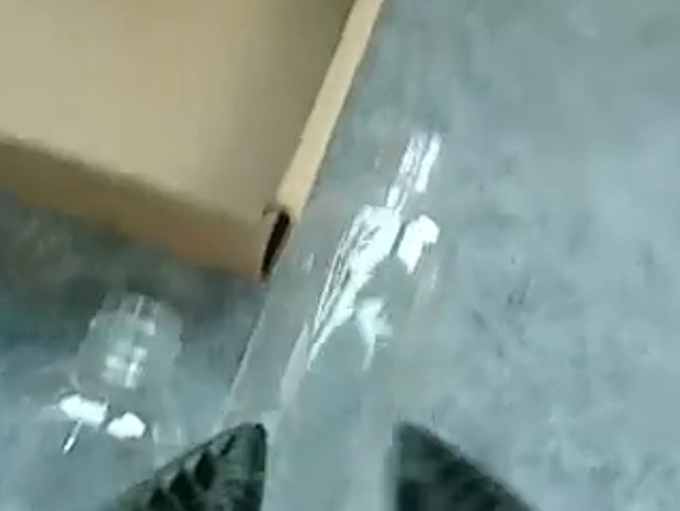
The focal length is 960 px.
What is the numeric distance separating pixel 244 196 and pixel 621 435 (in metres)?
0.107

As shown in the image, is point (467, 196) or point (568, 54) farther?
point (568, 54)

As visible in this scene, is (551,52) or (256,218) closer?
(256,218)

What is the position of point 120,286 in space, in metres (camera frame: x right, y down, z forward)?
(-0.050, 0.007, 0.221)

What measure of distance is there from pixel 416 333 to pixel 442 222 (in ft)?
0.103

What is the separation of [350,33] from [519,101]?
7.1 cm

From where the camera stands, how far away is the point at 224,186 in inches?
9.26

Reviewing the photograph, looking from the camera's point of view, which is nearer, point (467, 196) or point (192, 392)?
point (192, 392)

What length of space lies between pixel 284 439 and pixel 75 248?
0.066 metres

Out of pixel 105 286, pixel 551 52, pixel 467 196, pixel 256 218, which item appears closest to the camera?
pixel 256 218

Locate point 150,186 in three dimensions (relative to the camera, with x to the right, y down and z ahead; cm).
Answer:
(-3.9, -1.4, 20.1)

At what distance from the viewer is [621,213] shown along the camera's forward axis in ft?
0.834

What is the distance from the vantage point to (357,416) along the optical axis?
0.717 feet

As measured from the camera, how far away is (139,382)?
0.699 ft

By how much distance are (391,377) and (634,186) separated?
9.0 cm

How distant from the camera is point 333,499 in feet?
0.689

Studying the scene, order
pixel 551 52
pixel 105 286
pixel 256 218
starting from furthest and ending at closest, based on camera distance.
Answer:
1. pixel 551 52
2. pixel 105 286
3. pixel 256 218

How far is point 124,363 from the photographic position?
214 millimetres

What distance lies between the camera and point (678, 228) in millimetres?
256

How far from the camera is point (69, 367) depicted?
0.212 metres

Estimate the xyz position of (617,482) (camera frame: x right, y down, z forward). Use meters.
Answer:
(0.065, 0.053, 0.223)

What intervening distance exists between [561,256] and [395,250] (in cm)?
4.4

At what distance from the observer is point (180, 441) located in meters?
0.209
